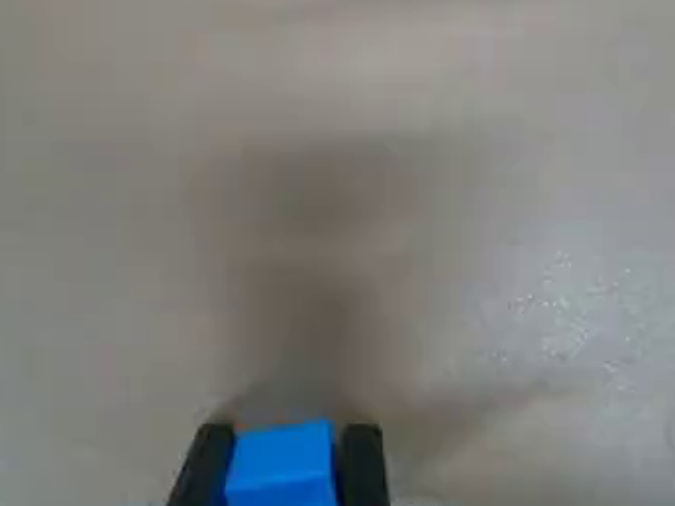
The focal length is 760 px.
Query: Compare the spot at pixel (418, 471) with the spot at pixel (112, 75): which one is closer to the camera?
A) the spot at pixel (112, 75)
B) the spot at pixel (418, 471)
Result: A
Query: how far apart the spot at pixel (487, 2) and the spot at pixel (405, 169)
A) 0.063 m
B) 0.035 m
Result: B
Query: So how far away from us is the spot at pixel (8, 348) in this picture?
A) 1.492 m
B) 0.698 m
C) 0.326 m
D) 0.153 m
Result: D
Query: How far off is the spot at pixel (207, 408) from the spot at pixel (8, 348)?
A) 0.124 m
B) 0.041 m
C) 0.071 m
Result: B
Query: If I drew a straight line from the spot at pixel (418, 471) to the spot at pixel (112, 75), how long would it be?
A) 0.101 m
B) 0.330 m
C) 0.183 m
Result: A
